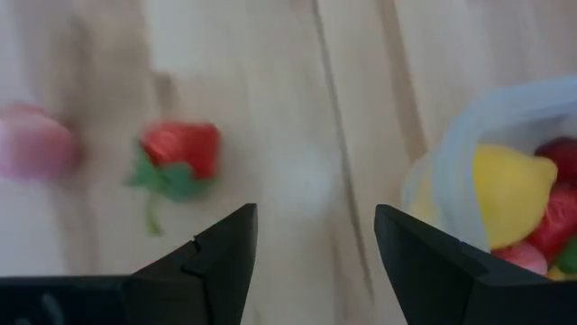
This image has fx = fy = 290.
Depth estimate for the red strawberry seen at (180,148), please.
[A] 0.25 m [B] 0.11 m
B
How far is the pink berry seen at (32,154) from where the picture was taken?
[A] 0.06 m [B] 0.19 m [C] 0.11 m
C
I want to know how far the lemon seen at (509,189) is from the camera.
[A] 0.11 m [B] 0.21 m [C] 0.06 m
A
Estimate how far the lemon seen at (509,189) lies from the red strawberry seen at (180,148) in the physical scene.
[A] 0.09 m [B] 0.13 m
B
